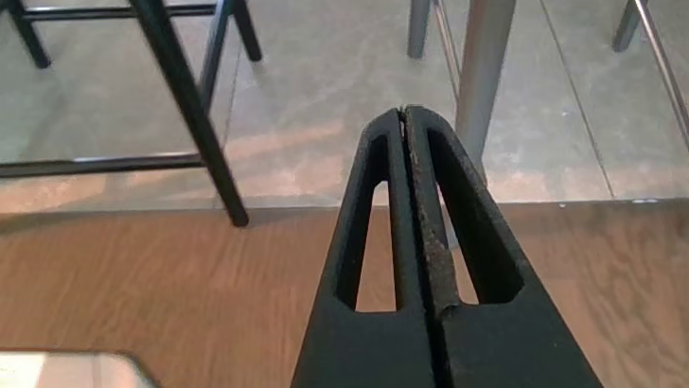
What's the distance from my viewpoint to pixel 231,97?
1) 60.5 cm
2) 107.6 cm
2

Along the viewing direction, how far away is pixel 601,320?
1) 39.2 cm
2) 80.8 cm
2

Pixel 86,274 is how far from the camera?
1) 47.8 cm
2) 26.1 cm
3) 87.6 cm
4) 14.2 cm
3

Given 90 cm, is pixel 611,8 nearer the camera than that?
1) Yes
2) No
2

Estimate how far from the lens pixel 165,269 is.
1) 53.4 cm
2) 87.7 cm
2

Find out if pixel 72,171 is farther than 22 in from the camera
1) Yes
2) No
1

